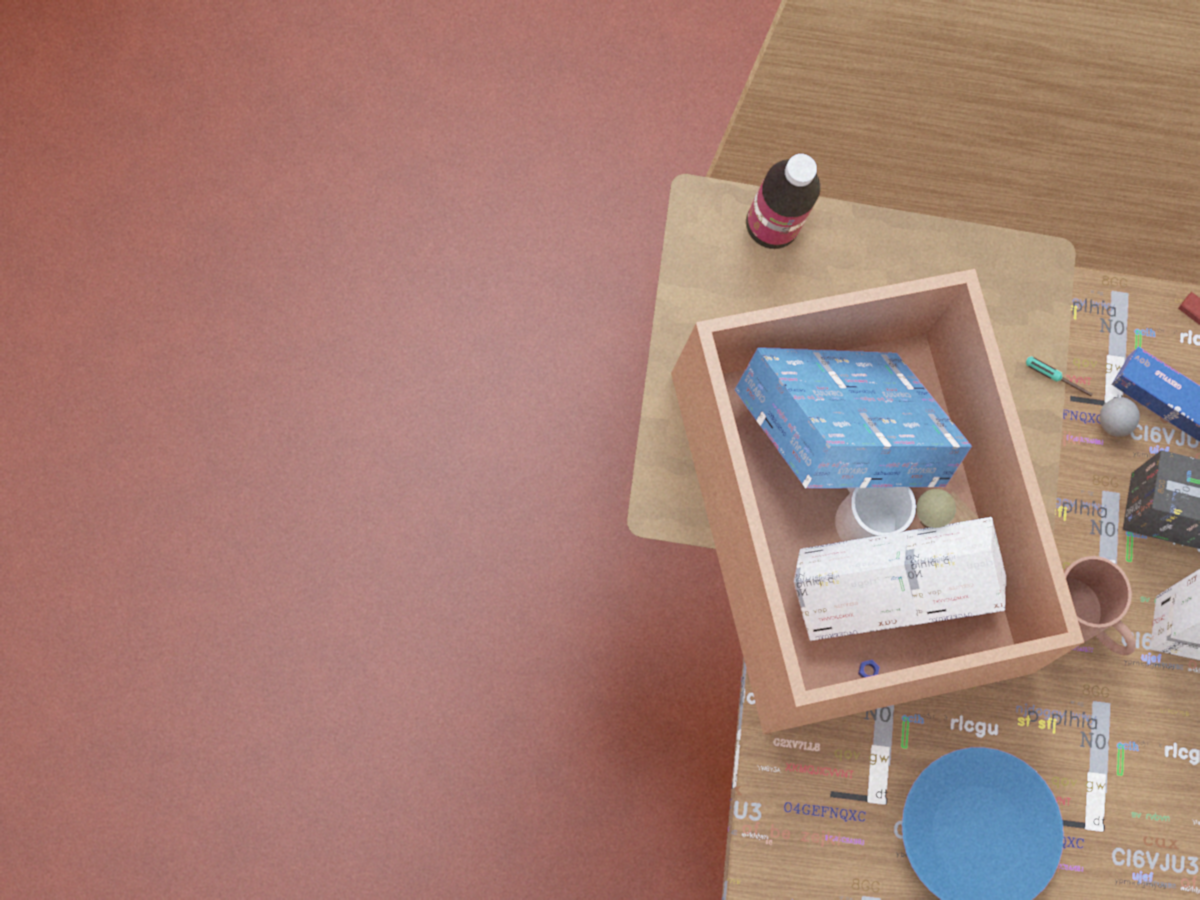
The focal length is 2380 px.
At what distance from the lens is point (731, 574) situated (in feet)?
8.101

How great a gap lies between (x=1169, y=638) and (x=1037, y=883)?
29.2 centimetres

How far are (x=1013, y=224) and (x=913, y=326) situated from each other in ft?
2.760

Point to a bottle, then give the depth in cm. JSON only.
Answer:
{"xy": [783, 202], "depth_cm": 250.6}

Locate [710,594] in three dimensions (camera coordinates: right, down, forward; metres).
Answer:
(0.158, 0.207, 3.407)

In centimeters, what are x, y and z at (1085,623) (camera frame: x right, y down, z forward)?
(49.9, 17.8, 244.7)

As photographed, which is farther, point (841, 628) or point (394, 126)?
point (394, 126)

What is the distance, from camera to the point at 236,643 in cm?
330.5

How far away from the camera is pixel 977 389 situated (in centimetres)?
248.2

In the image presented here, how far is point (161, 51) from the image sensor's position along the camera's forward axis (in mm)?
3531

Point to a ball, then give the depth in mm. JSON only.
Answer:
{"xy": [1119, 416], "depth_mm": 2572}

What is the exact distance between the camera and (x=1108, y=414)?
257.8 centimetres

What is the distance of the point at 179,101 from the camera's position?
3.513 m

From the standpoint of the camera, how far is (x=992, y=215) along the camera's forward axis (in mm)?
3329

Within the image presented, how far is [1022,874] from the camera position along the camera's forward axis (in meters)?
2.453

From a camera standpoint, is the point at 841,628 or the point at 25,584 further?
the point at 25,584

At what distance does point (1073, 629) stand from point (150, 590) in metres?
1.448

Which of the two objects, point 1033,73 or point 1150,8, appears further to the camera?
point 1033,73

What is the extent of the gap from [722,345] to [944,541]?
0.998 feet
